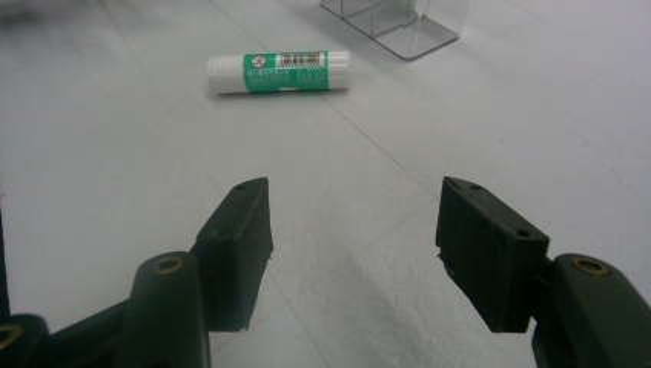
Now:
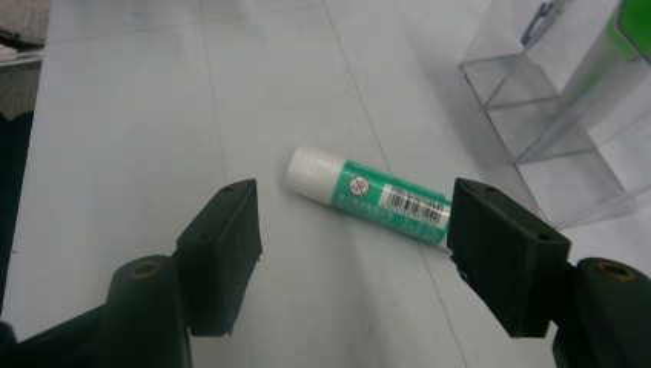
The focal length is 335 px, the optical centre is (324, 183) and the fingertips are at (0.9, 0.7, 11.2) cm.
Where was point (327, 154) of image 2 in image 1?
[231, 55]
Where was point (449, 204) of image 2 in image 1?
[322, 52]
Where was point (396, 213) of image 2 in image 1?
[290, 69]
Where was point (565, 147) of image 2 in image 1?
[403, 21]
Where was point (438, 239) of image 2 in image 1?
[325, 77]
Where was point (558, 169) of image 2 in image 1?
[402, 32]
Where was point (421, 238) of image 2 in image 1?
[317, 85]
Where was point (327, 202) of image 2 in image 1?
[245, 89]
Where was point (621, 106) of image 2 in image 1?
out of view
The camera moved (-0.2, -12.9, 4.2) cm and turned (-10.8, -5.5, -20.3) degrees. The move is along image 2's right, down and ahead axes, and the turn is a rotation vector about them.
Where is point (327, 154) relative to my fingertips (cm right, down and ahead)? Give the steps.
In image 1: (231, 55)
Lens distortion: small
Without the rotation = (231, 55) rotated by (10.8, 5.5, 20.3) degrees = (322, -42)
Disparity in y = -42 − 154 = -196 px
Pixels from centre = -42 − 183 = -225 px
Depth = (focal length × move down − pixels from centre × move ahead) ÷ disparity = (335 × (-12.9) − (-225) × 4.2) ÷ (-196) = (-4321.5 − (-945)) ÷ (-196) = -3376.5 ÷ (-196) = 17.2 cm
Right of the camera = (x − centre x) × depth ÷ focal length = (327 − 324) × 17.2 ÷ 335 = 0.2 cm
Down from the camera = (y − centre y) × depth ÷ focal length = (154 − 183) × 17.2 ÷ 335 = -1.5 cm
Offset = (right, down, depth) − fingertips = (0.2, -1.5, 17.2) − (0.9, 0.7, 11.2) = (-0.7, -2.2, 6.0) cm
Between the fingers? no
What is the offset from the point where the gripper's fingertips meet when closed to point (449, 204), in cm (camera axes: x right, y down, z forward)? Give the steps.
In image 1: (322, 52)
Lens distortion: small
Without the rotation = (322, 52) rotated by (10.8, 5.5, 20.3) degrees = (418, -14)
Disparity in y = -14 − 204 = -218 px
Pixels from centre = -14 − 183 = -197 px
Depth = (focal length × move down − pixels from centre × move ahead) ÷ disparity = (335 × (-12.9) − (-197) × 4.2) ÷ (-218) = (-4321.5 − (-827.4)) ÷ (-218) = -3494.1 ÷ (-218) = 16.0 cm
Right of the camera = (x − centre x) × depth ÷ focal length = (449 − 324) × 16.0 ÷ 335 = 6.0 cm
Down from the camera = (y − centre y) × depth ÷ focal length = (204 − 183) × 16.0 ÷ 335 = 1.0 cm
Offset = (right, down, depth) − fingertips = (6.0, 1.0, 16.0) − (0.9, 0.7, 11.2) = (5.1, 0.3, 4.8) cm
Between the fingers? no
